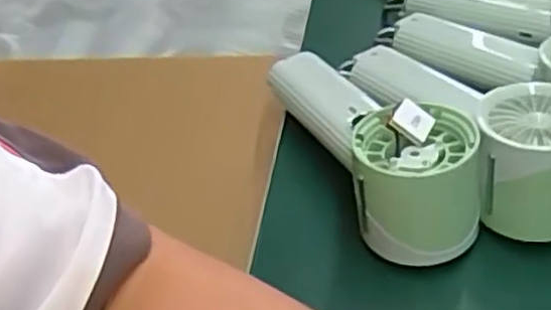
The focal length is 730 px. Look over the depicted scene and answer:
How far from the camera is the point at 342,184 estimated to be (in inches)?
16.74

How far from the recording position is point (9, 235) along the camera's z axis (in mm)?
259

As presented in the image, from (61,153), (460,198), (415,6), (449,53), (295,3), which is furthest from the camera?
(295,3)

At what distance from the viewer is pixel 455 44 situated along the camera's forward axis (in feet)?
1.56

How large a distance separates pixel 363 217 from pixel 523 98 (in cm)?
10.8

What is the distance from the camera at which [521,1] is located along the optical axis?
496 millimetres

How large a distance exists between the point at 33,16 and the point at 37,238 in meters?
0.54

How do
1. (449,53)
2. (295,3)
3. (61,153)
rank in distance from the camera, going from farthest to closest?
(295,3) → (449,53) → (61,153)

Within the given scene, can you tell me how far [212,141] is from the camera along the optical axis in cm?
55.5

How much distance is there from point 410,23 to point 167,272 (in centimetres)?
29.5

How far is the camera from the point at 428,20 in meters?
0.51

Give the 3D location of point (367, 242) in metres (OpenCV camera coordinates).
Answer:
(0.049, 0.046, 0.387)

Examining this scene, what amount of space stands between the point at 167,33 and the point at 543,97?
0.46 meters

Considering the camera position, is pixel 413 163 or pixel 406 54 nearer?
pixel 413 163

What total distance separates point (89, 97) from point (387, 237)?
30.4 cm

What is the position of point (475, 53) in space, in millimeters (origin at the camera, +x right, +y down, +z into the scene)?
(126, -64, 456)

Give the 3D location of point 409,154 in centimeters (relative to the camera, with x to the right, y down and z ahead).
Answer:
(6.8, 0.0, 37.0)

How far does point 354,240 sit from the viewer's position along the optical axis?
16.09 inches

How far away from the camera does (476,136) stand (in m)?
0.35

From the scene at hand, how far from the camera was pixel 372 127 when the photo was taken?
0.38 m

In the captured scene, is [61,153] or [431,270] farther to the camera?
[431,270]

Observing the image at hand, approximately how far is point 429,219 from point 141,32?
1.616 ft

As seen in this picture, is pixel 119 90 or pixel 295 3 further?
pixel 295 3
